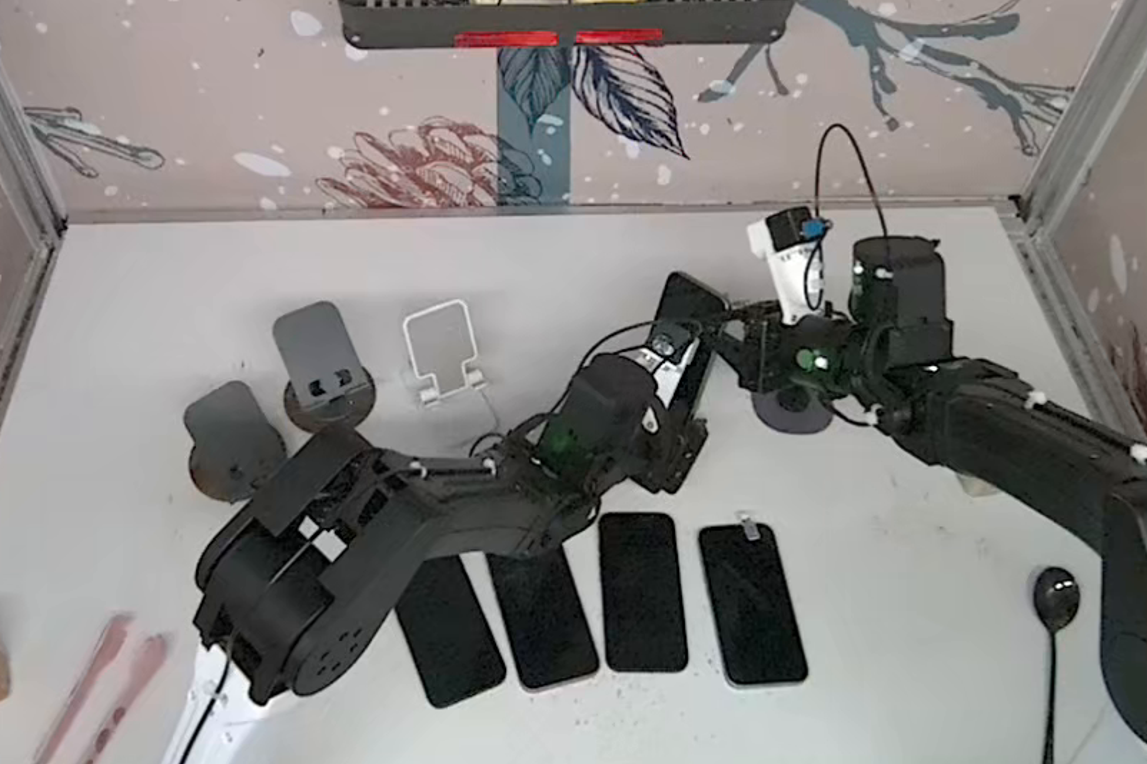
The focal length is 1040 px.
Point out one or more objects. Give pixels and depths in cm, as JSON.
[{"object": "black phone", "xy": [644, 614], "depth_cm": 90.3}, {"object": "wooden round phone stand", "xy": [328, 384], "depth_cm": 101.1}, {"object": "black phone", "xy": [745, 577], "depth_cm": 94.3}, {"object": "purple edged phone on stand", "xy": [549, 638], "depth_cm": 90.2}, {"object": "white wire phone stand", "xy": [441, 342], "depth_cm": 99.7}]
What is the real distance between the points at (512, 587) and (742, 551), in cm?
21.5
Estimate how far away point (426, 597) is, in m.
0.916
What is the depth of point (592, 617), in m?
0.906
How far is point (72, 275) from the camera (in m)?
1.222
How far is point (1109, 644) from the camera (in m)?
0.526
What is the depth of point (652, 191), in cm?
125.9
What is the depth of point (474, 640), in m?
0.912
